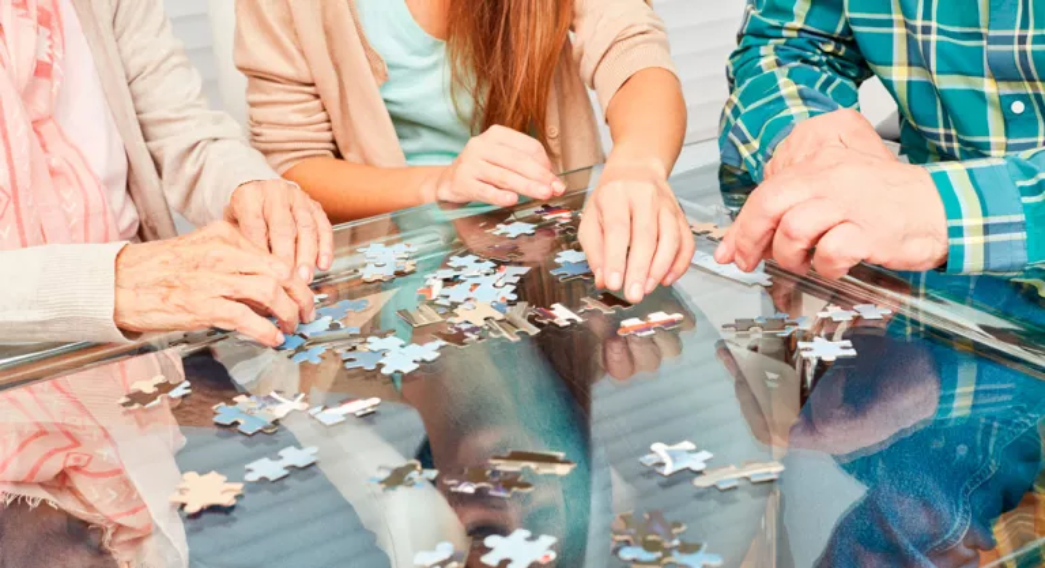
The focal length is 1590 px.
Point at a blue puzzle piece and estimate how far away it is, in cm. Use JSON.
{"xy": [242, 420], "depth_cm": 82.6}
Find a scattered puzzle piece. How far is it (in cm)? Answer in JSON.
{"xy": [738, 474], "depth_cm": 75.3}
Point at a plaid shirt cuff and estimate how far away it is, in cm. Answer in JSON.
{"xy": [981, 217], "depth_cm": 90.2}
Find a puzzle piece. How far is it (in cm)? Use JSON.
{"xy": [534, 462], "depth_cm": 77.2}
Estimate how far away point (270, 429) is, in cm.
81.7
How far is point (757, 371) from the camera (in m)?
0.852
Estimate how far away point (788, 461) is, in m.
0.765
